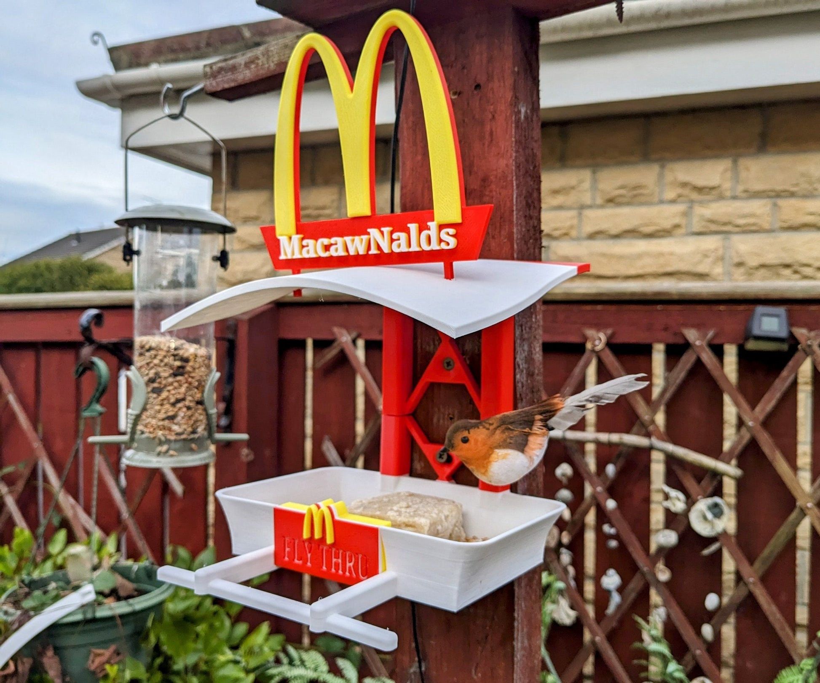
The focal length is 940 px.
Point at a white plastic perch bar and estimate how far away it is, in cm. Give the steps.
Pixel: (291, 608)
Edge pixels: (160, 567), (396, 635)
Apparent size = √((396 − 160)² + (635 − 567)²) = 246 px
Physical size ≈ 13.1 cm
Distance = focal length × physical size ÷ apparent size = 940 × 13.1 ÷ 246 = 50.1 cm
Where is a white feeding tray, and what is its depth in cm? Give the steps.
Pixel: (401, 549)
Edge pixels: (162, 569), (545, 540)
Apparent size = √((545 − 162)² + (569 − 540)²) = 384 px
Physical size ≈ 21.7 cm
Distance = focal length × physical size ÷ apparent size = 940 × 21.7 ÷ 384 = 53.1 cm
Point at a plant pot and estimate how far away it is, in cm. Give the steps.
Pixel: (103, 624)
Edge pixels: (30, 655), (166, 583)
Apparent size = √((166 − 30)² + (655 − 583)²) = 154 px
Physical size ≈ 15.0 cm
Distance = focal length × physical size ÷ apparent size = 940 × 15.0 ÷ 154 = 91.6 cm
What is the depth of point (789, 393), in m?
0.870
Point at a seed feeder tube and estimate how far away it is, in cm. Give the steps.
Pixel: (174, 356)
Edge pixels: (167, 464), (187, 91)
Apparent size = √((187 − 167)² + (464 − 91)²) = 374 px
Physical size ≈ 33.6 cm
Distance = focal length × physical size ÷ apparent size = 940 × 33.6 ÷ 374 = 84.4 cm
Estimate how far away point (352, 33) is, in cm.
64.6
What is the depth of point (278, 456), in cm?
112.1
